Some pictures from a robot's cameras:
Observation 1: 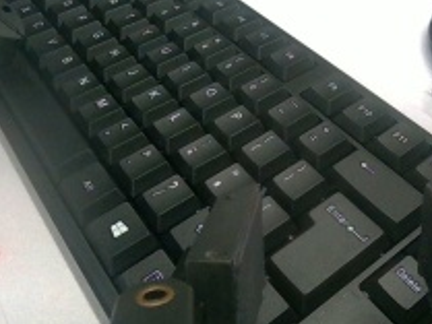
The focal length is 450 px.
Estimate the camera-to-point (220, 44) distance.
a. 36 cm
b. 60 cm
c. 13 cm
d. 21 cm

d

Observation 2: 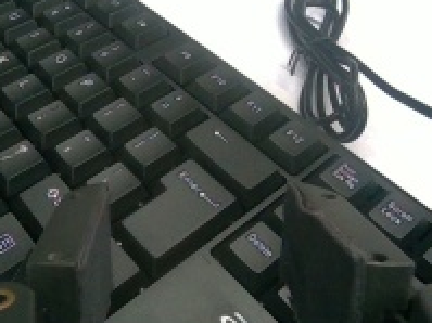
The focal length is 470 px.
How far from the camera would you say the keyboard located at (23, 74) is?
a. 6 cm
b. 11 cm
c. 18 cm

c

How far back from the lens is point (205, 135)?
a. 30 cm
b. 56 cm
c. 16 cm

c

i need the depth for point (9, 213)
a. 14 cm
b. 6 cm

a

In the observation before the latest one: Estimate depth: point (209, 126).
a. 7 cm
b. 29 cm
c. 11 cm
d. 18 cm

d

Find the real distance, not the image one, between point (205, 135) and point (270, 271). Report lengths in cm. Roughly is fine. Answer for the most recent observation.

5 cm.

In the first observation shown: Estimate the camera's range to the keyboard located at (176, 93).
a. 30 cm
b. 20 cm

b

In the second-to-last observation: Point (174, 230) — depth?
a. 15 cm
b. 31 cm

a

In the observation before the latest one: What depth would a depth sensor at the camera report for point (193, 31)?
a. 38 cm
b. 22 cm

b

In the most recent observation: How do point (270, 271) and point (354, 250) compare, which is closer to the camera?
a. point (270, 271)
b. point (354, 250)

b

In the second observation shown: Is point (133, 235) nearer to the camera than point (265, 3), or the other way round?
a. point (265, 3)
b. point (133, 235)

b

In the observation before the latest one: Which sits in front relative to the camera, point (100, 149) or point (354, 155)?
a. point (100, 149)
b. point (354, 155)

b

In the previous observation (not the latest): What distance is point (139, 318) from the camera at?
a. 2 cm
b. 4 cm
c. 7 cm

c

